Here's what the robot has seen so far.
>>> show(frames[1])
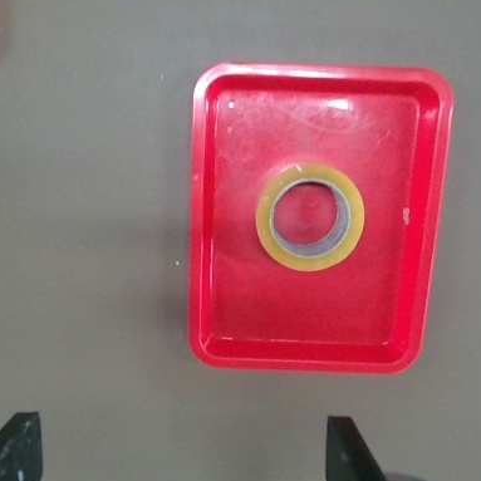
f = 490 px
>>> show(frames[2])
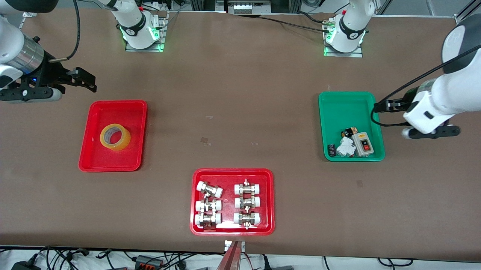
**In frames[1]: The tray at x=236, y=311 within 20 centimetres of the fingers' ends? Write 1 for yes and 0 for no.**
0

